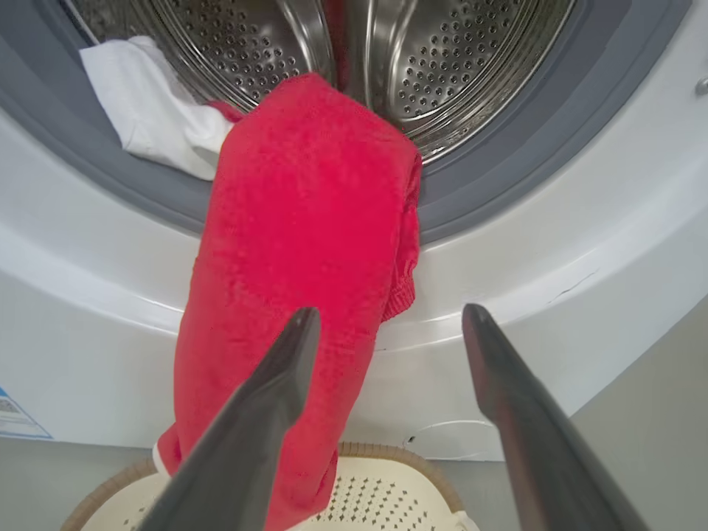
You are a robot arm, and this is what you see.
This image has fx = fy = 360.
Question: Estimate how far from the lens the surface at [57, 351] is. Give it in cm. Tell me briefly.
Answer: Looks like 27.5 centimeters.

Question: How far from the camera would you say the surface at [1, 398] is, in cm? Answer in a sentence.
Answer: That's 33.9 centimeters.

Question: Between the surface at [42, 252] and the surface at [1, 398], what's the distance, in cm? Answer in a sentence.
Answer: It comes to 21.7 centimeters.

